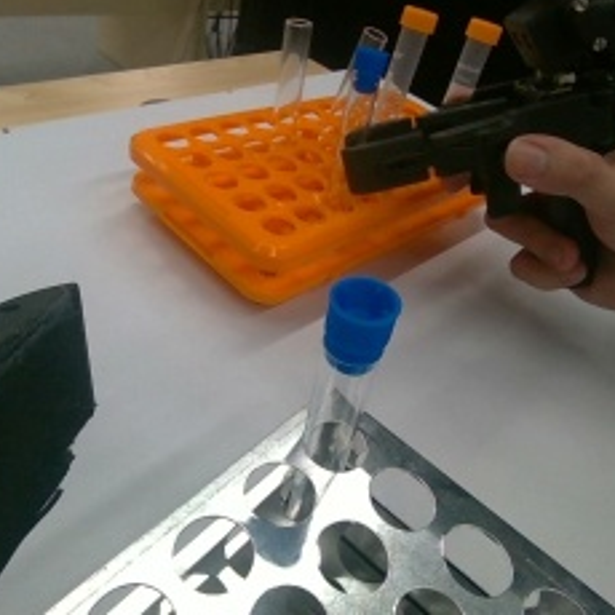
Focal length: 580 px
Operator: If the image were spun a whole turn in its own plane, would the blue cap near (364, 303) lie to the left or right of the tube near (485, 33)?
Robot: Left
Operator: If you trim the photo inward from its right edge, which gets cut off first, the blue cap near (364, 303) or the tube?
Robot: The tube
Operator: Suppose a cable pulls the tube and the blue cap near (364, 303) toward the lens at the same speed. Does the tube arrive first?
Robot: No
